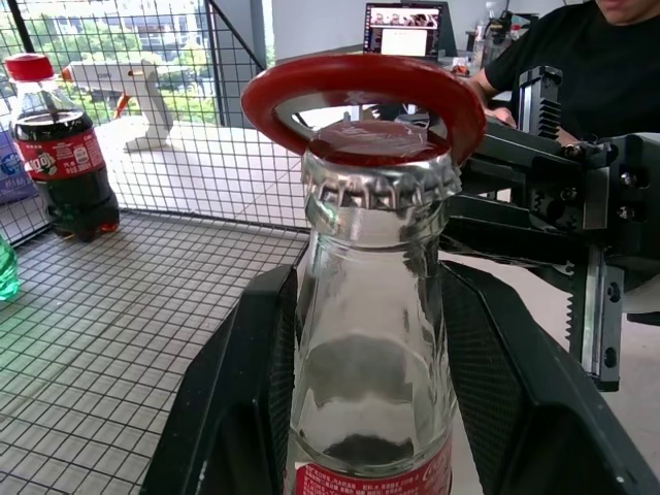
### Give the 3D distance separating the red bottle opener near (362,92) and the point at (78,414).
Options: 42.7cm | 14.0cm | 24.4cm
24.4cm

### Which is at less depth: the point at (78,414) or the red bottle opener near (362,92)?
Options: the point at (78,414) | the red bottle opener near (362,92)
the red bottle opener near (362,92)

### How do the point at (246,277) and the point at (517,137) compare, which is closer to the camera?
Options: the point at (517,137) | the point at (246,277)
the point at (517,137)

### Order the point at (209,250) and the point at (327,288) by distance to the camera: which is closest?
Options: the point at (327,288) | the point at (209,250)
the point at (327,288)

### depth of the point at (262,300)
Options: 8.4cm | 4.5cm
8.4cm

### Where along the depth axis is the point at (332,334), counting from the camera?
Options: 9.6cm | 5.2cm
9.6cm

### In the actual world, the point at (209,250) is how far from the point at (327,288)?
Options: 28.1cm | 11.9cm | 43.2cm | 18.3cm
28.1cm

